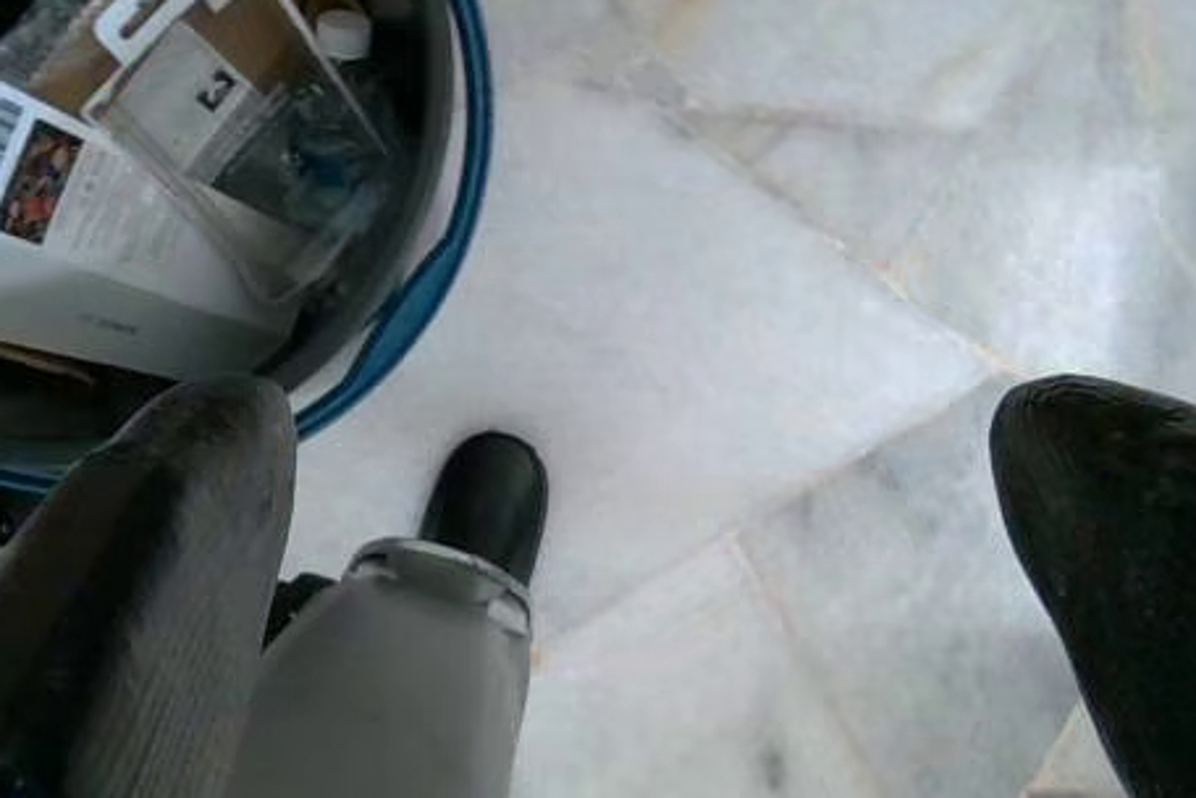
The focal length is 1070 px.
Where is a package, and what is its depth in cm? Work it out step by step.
Pixel: (6, 227)
Opposite edges: (18, 344), (70, 116)
Span in pixels = sqrt((70 - 18)^2 + (344 - 116)^2) = 234 px
Actual span: about 10.0 cm
Depth = focal length * actual span / span in pixels = 1070 * 10.0 / 234 = 45.7 cm
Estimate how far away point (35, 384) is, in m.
0.481
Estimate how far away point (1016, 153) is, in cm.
65.0
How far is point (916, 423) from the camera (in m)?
0.655
